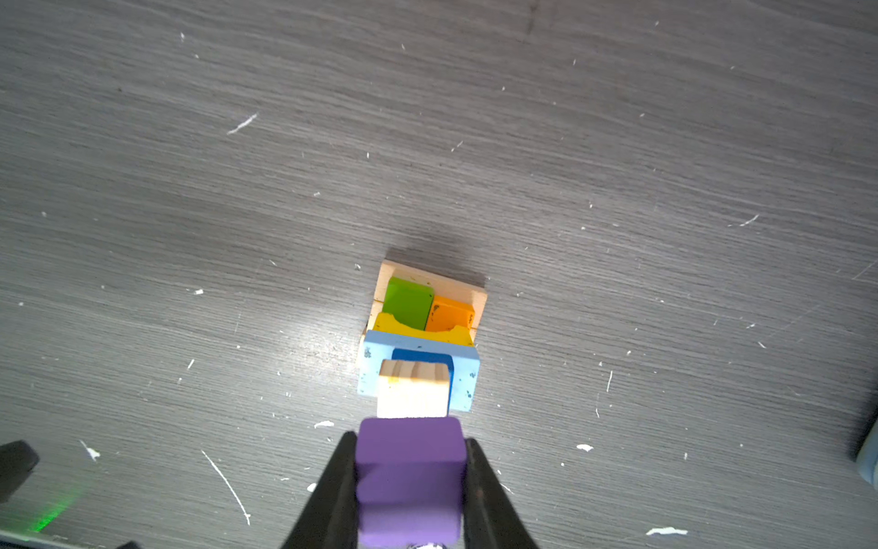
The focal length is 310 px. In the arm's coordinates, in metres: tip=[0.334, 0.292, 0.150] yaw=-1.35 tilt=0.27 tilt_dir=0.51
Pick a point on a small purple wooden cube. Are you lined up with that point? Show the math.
Small purple wooden cube: pixel (409, 460)
Spot straight below the gripper: (417, 452)
Error right in the picture ≈ 0.000 m
Error up in the picture ≈ 0.013 m (as if seen from straight overhead; perspective puts the point's pixel below the landing spot)
Picture right, in the arm's axes = (cos(yaw), sin(yaw)) = (cos(-1.35), sin(-1.35)) = (0.219, -0.976)
Picture up, in the arm's axes = (-sin(yaw), cos(yaw)) = (0.976, 0.219)
Move = error right × picture right + error up × picture up = 0.000 × (0.219, -0.976) + 0.013 × (0.976, 0.219) = (0.013, 0.003) m
New position = tip + move = (0.334, 0.292) + (0.013, 0.003) = (0.347, 0.295) m
Distance to move = √(0.013² + 0.003²) = 0.013 m
Lined up (within 0.02 m)? 0.013 < 0.02, so yes
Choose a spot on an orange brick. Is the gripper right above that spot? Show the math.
Orange brick: pixel (452, 313)
Spot straight below the gripper: (417, 452)
Error right in the picture ≈ 0.014 m
Error up in the picture ≈ 0.007 m
Picture right, in the arm's axes = (cos(yaw), sin(yaw)) = (cos(-1.35), sin(-1.35)) = (0.219, -0.976)
Picture up, in the arm's axes = (-sin(yaw), cos(yaw)) = (0.976, 0.219)
Move = error right × picture right + error up × picture up = 0.014 × (0.219, -0.976) + 0.007 × (0.976, 0.219) = (0.010, -0.012) m
New position = tip + move = (0.334, 0.292) + (0.010, -0.012) = (0.344, 0.280) m
Distance to move = √(0.010² + (-0.012)²) = 0.016 m
Lined up (within 0.02 m)? 0.016 < 0.02, so yes
